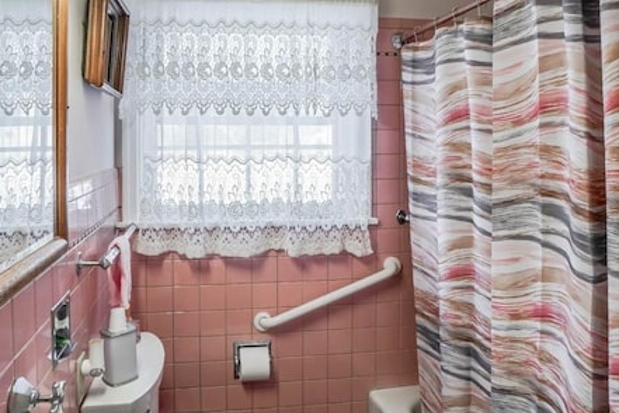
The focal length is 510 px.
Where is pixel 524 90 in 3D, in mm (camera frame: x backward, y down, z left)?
(-1411, -319, -589)

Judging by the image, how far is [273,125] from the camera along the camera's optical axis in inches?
81.0

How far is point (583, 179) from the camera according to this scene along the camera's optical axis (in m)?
1.18

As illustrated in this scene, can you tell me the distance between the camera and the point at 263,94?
2.03m

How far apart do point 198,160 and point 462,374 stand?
4.11 ft

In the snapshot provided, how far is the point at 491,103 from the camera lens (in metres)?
1.57

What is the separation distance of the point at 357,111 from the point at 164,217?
0.89 meters

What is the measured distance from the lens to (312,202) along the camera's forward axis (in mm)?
2112

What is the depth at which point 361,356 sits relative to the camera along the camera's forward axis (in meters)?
2.26

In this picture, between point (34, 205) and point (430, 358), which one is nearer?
point (34, 205)

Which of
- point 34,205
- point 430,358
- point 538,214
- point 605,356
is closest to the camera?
point 34,205

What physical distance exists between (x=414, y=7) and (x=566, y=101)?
1.17m

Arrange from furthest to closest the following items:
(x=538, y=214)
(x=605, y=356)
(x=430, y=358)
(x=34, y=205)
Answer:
(x=430, y=358) > (x=538, y=214) > (x=605, y=356) > (x=34, y=205)

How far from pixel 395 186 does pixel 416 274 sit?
1.33ft

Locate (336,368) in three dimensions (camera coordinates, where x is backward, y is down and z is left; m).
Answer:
(-2.24, 0.71, -0.12)

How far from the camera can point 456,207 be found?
5.81ft

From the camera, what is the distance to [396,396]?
86.5 inches

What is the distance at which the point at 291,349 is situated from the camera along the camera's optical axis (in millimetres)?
2204

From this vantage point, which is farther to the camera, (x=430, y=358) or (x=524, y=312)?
(x=430, y=358)

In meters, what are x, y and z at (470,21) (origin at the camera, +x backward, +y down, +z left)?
(-1.65, -0.60, -0.52)

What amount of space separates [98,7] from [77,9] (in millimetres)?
62

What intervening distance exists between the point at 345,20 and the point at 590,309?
1.43 metres

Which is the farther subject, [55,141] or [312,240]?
[312,240]
